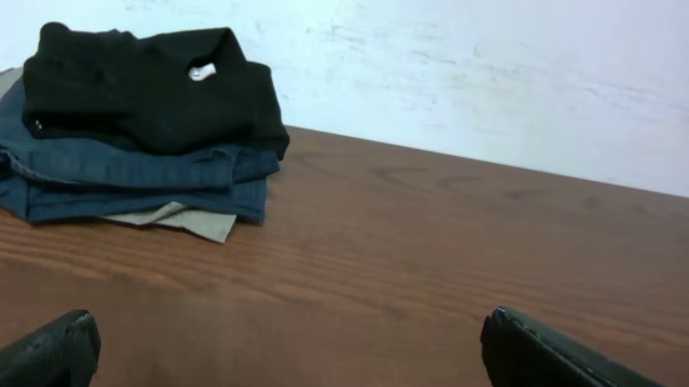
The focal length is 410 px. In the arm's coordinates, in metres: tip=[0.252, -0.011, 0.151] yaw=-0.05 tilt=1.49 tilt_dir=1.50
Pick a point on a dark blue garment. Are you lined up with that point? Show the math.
Dark blue garment: pixel (126, 174)
Where the gripper would land if lowered vertically: below the picture
Offset right in the picture: about -0.112 m
Offset up in the picture: about 0.221 m
Picture right, in the arm's axes = (cos(yaw), sin(yaw)) = (cos(-0.05), sin(-0.05)) = (0.999, -0.050)
Picture up, in the arm's axes = (-sin(yaw), cos(yaw)) = (0.050, 0.999)
Move = offset right * picture right + offset up * picture up = -0.112 * (0.999, -0.050) + 0.221 * (0.050, 0.999) = (-0.101, 0.226) m
Target = tip + move = (0.252, -0.011) + (-0.101, 0.226) = (0.151, 0.215) m
Length of the move = sqrt((-0.101)^2 + 0.226^2) = 0.248 m
Lined up (within 0.02 m)? 0.248 >= 0.02, so no
